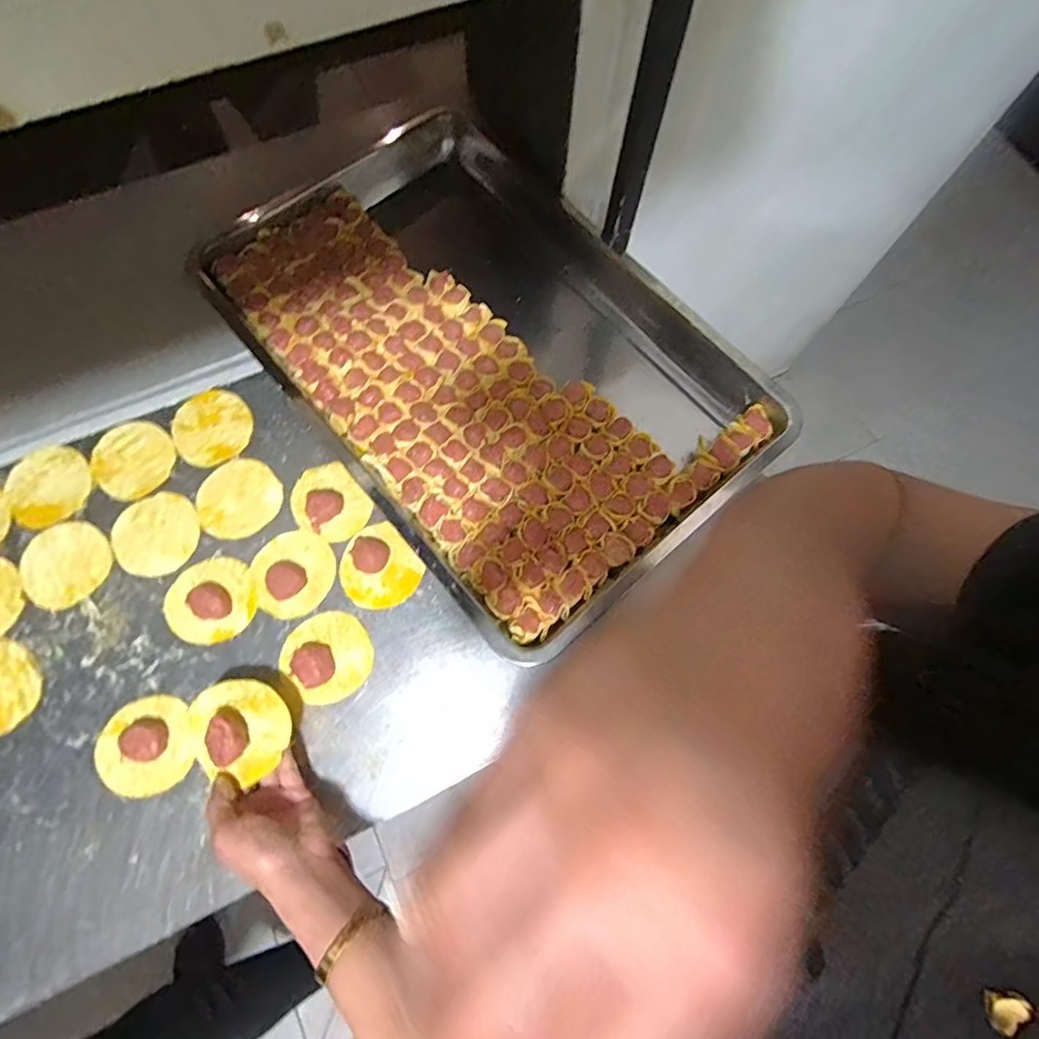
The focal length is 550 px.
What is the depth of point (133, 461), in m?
0.576
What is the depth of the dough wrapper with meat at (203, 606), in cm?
53.1
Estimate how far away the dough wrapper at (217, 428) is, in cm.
59.3
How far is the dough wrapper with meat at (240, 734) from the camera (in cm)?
44.8
